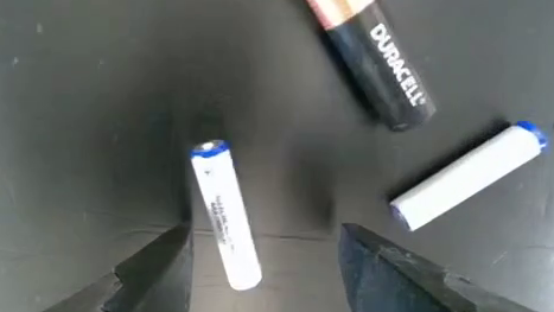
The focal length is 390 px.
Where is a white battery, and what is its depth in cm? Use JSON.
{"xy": [225, 214], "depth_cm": 10.5}
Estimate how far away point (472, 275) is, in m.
0.130
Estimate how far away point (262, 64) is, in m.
0.101
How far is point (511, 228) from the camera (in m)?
0.125
